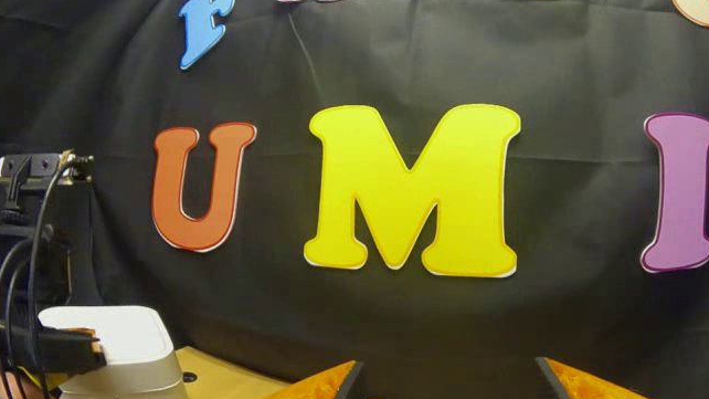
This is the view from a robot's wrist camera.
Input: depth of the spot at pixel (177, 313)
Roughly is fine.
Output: 76 centimetres
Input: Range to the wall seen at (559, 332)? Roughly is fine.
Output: 47 centimetres
